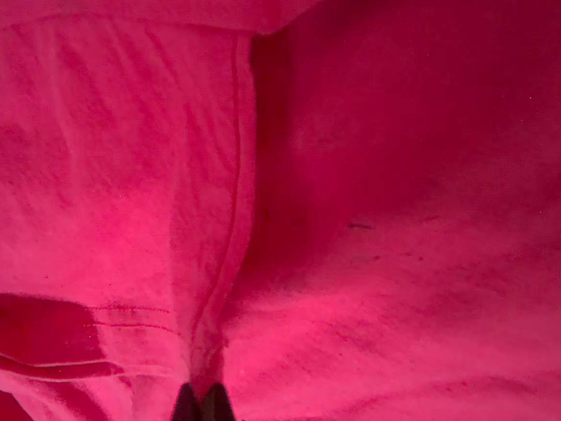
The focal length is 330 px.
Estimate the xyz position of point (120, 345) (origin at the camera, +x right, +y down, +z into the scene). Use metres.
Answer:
(-0.070, 0.056, 0.132)

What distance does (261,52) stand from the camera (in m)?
0.08

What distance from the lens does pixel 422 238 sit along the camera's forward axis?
0.333ft

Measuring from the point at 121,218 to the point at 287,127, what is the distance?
0.193 ft

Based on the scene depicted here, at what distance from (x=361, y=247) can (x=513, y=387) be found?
0.06 meters

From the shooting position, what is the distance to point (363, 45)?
81mm

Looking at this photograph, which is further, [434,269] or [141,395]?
[141,395]

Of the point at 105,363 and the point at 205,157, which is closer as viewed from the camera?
the point at 205,157

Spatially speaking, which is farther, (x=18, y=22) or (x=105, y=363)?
(x=105, y=363)

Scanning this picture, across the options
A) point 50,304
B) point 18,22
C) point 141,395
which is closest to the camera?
point 18,22

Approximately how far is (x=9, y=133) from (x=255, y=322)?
10.3 cm

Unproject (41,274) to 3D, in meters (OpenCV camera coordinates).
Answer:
(-0.095, 0.024, 0.113)

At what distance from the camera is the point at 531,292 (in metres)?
0.10

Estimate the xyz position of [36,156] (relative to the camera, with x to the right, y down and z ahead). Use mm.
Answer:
(-79, -17, 92)

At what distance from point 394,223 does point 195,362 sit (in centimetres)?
6.8

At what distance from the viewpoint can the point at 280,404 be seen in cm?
13.8

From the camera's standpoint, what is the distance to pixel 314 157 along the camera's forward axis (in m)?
0.09

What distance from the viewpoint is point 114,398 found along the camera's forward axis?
6.67 inches

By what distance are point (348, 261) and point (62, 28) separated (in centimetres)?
10.1

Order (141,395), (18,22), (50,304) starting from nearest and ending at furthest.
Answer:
1. (18,22)
2. (50,304)
3. (141,395)

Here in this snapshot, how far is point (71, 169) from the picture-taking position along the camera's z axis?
0.300ft

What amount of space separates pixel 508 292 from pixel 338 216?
0.05 m

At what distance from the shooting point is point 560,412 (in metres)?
0.12
